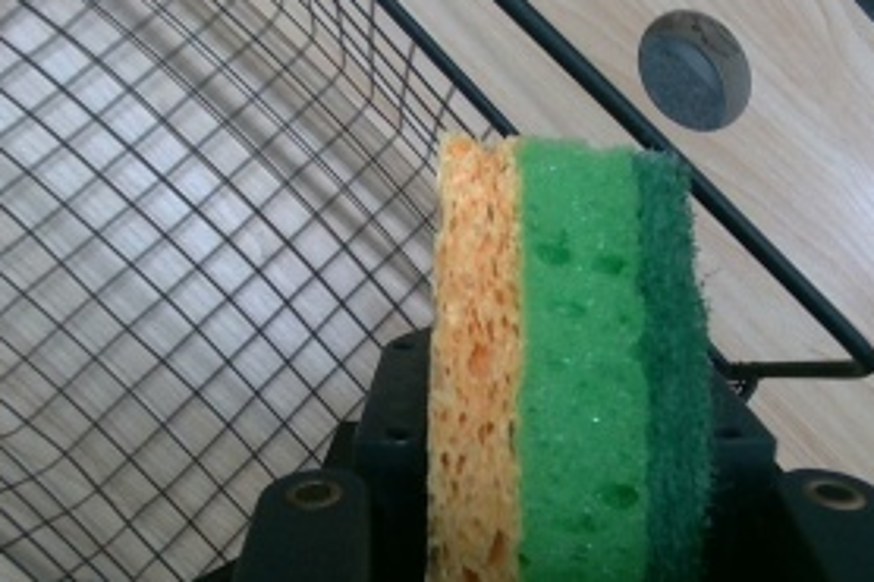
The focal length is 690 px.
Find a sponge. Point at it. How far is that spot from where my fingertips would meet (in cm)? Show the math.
Where the fingertips would meet: pixel (530, 379), depth: about 11.2 cm
Sponge: pixel (567, 404), depth: about 6.6 cm
Ahead = object depth - fingertip depth = 6.6 - 11.2 = -4.6 cm
Right of the fingertips: about 0.0 cm
Down from the fingertips: about 0.0 cm
Straight-line distance = sqrt(ahead^2 + right^2 + down^2) = sqrt((-4.6)^2 + 0.0^2 + 0.0^2) = 4.6 cm
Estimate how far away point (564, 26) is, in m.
0.250
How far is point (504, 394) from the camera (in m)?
0.067
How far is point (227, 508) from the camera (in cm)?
20.1
